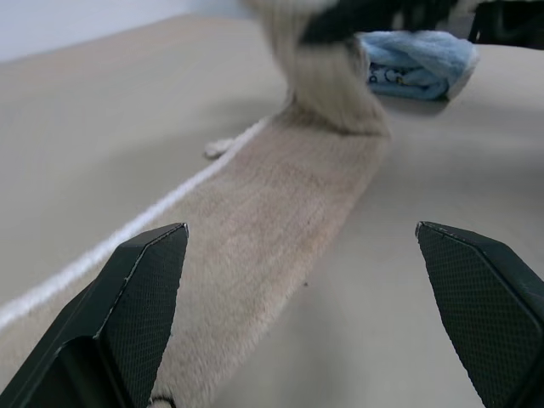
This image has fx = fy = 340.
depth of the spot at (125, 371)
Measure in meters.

0.063 m

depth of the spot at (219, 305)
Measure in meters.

0.159 m

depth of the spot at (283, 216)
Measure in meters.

0.207 m

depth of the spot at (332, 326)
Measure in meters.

0.152 m

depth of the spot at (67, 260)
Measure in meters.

0.194 m

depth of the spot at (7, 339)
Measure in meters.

0.157 m

